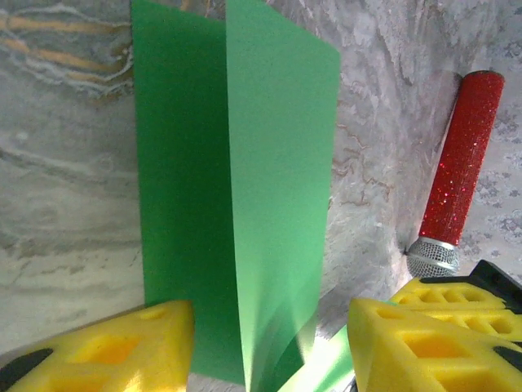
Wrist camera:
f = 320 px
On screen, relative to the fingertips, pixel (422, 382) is lower.
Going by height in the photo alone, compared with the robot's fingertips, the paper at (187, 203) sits higher.
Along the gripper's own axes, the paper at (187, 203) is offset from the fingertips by 2.5 cm left, 2.8 cm up and 1.6 cm forward.
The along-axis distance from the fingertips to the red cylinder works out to 24.2 cm.
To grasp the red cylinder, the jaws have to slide right.
